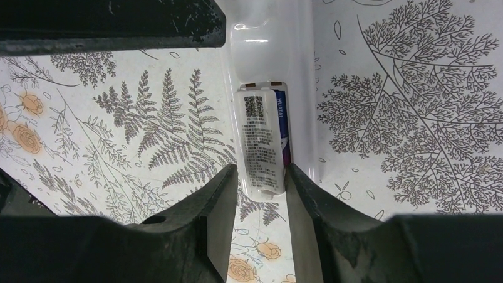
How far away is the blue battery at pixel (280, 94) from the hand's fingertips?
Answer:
44 millimeters
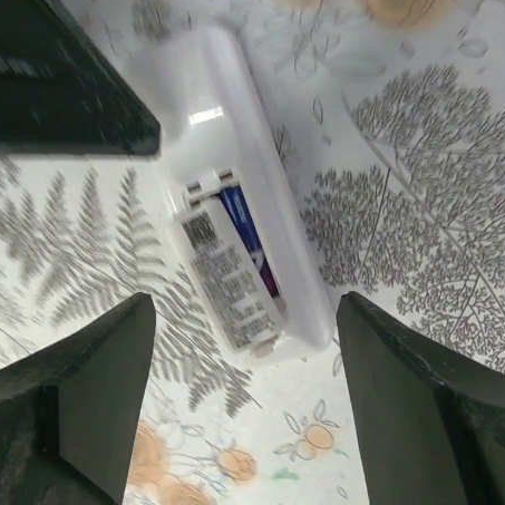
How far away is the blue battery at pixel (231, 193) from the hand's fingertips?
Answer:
47 millimeters
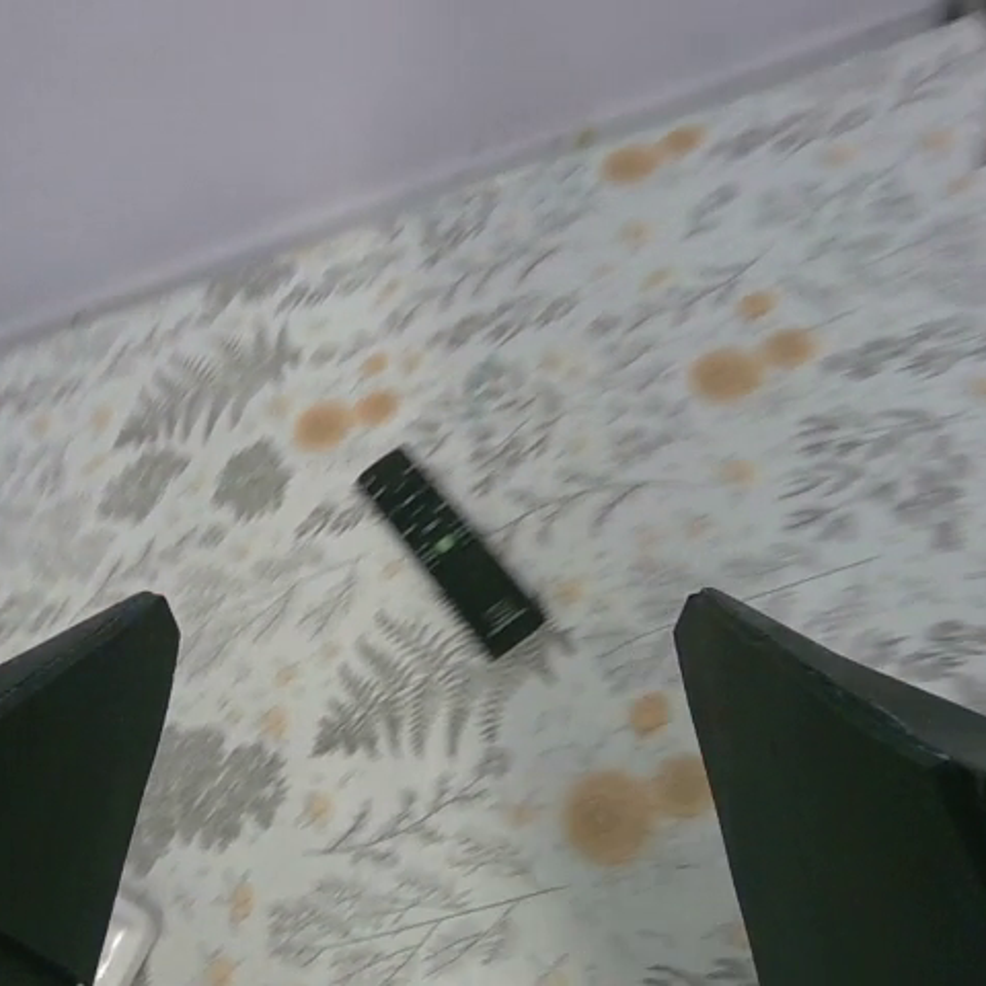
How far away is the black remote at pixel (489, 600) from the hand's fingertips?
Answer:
346 millimeters
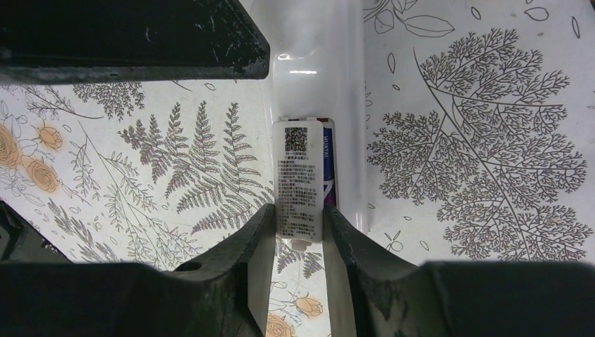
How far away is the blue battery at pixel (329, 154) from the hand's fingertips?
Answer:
33 millimeters
